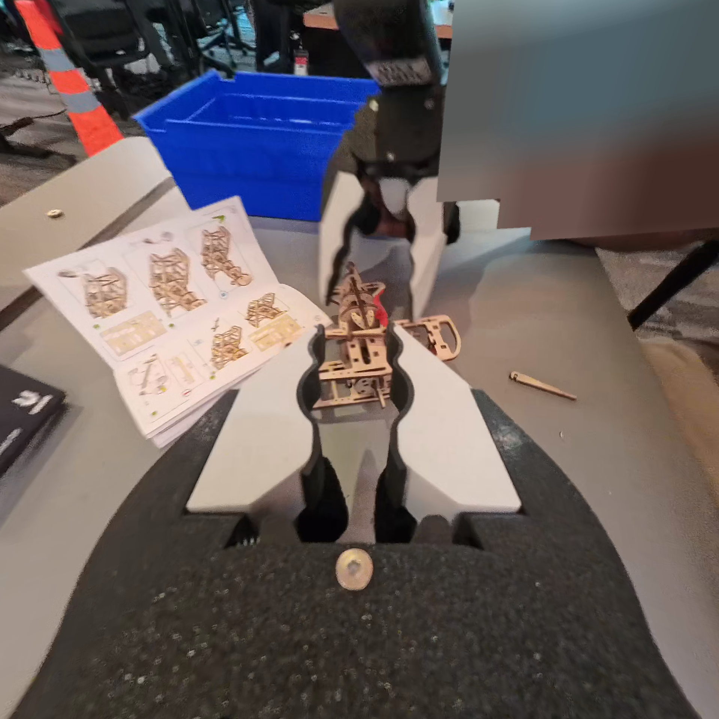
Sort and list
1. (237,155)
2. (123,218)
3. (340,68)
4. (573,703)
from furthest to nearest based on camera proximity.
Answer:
(340,68) → (123,218) → (237,155) → (573,703)

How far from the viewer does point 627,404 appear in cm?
24.7

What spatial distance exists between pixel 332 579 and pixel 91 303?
0.944ft

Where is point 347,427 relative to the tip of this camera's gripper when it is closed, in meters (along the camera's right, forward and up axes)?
(-0.009, 0.076, -0.066)

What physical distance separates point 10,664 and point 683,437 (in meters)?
0.437

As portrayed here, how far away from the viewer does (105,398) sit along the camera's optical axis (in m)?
0.236

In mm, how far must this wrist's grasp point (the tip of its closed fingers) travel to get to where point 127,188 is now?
491

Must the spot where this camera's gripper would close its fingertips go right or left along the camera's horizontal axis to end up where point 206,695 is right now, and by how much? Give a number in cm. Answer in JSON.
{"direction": "left", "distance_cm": 1.9}

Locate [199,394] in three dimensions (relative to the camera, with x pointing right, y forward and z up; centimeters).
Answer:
(-11.7, 22.1, -2.6)

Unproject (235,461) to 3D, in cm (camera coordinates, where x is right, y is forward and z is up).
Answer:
(-3.0, 7.2, -2.4)

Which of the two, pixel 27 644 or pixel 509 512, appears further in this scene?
pixel 27 644

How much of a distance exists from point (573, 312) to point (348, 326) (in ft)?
0.777

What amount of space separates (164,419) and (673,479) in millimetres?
358

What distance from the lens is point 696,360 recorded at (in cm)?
30.2

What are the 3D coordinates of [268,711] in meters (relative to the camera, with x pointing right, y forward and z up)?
(-0.011, 0.037, -0.043)

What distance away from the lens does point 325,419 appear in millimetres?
232

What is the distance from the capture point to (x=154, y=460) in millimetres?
210

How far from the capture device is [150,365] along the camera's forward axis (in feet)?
0.791

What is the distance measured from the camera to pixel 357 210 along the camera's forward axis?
9.23 inches

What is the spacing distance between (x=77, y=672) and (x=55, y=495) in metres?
0.222

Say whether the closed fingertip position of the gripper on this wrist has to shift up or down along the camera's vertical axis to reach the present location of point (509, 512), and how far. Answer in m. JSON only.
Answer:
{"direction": "down", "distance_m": 0.046}

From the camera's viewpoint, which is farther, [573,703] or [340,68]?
[340,68]

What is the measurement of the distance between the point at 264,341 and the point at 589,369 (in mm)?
284

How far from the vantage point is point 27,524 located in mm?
184

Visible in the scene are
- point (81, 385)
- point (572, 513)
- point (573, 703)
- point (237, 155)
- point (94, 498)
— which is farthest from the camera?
point (237, 155)

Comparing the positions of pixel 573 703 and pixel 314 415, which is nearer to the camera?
pixel 573 703

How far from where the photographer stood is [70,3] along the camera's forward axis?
1567 millimetres
